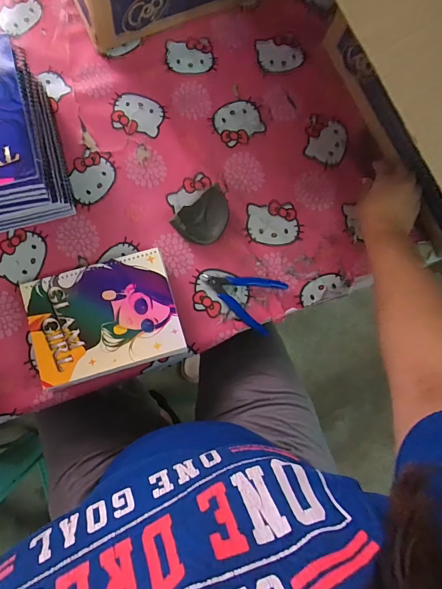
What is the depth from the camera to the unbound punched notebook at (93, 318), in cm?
49.6
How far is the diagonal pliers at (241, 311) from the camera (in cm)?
52.0
